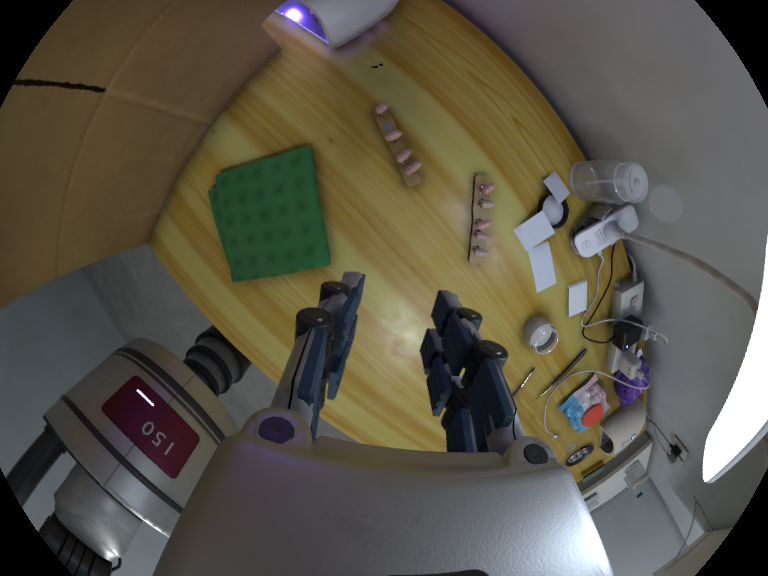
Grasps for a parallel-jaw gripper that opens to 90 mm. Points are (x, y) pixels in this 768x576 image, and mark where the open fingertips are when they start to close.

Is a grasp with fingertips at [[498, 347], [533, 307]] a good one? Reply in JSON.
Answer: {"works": false, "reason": "slips"}

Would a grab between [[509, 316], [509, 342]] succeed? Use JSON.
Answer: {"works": false, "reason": "misses"}

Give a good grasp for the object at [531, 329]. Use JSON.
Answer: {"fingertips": [[515, 345], [547, 305]]}

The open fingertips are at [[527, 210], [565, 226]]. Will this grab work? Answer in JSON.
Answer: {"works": true}

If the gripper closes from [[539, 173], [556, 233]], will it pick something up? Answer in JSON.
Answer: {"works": true}

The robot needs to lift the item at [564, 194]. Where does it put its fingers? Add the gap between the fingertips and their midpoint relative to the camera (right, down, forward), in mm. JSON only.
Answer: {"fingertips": [[531, 200], [565, 228]], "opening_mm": 71, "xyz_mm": [225, -99, 286]}

